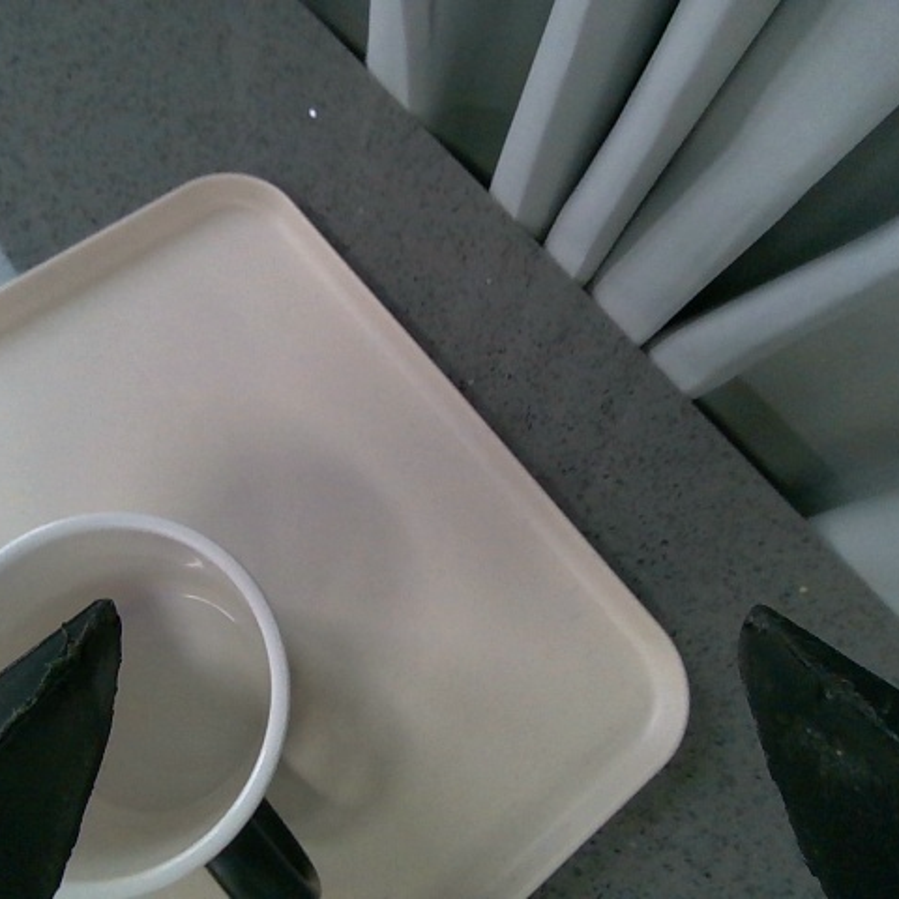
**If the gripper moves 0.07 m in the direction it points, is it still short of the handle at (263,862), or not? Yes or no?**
no

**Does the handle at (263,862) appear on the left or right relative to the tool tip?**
left

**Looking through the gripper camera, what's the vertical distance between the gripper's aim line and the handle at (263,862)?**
0.118 m down

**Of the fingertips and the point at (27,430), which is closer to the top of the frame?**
the point at (27,430)

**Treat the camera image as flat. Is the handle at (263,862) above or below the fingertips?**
below

